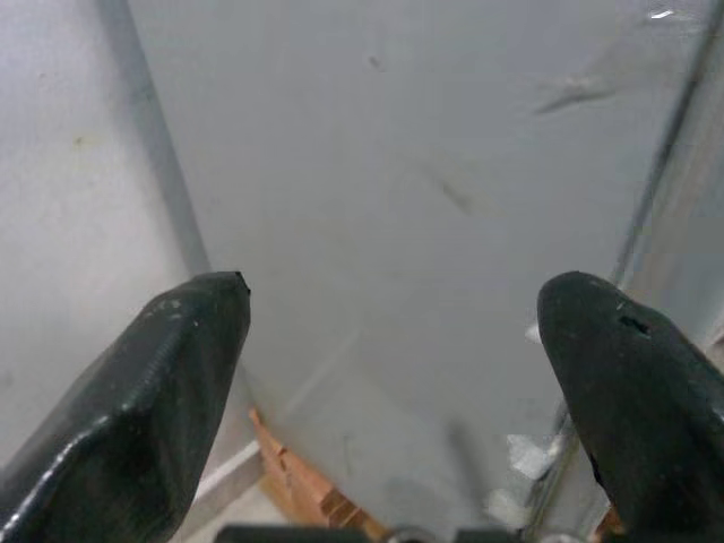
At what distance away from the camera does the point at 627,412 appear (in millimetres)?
70

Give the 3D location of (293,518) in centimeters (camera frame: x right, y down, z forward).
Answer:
(-12.7, 45.1, 82.6)

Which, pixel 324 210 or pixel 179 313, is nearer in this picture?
pixel 179 313

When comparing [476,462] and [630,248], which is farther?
[476,462]

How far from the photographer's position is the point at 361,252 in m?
0.331

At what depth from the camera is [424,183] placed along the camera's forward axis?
0.836 ft

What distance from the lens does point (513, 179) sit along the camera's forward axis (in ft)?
0.698

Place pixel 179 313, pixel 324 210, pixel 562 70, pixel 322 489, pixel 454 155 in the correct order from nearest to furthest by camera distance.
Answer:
pixel 179 313 < pixel 562 70 < pixel 454 155 < pixel 324 210 < pixel 322 489

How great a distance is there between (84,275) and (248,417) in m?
0.391

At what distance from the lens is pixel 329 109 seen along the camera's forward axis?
277mm

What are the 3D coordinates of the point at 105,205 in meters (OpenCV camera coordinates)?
(-0.285, -0.071, 0.504)

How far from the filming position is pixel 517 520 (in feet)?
1.207

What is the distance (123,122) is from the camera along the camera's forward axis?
0.484 m

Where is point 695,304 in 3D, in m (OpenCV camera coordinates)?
(0.139, 0.015, 0.191)

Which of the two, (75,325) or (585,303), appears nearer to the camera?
(585,303)

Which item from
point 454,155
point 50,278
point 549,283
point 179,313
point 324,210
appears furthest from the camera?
point 50,278

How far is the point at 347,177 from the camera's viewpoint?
0.977 ft

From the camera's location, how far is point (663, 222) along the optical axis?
0.179 m

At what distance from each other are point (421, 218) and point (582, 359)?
0.633 ft

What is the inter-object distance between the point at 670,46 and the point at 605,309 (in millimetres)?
120

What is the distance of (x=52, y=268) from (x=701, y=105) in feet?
1.838

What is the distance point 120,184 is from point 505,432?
46.3 cm

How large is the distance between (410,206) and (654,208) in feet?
0.420
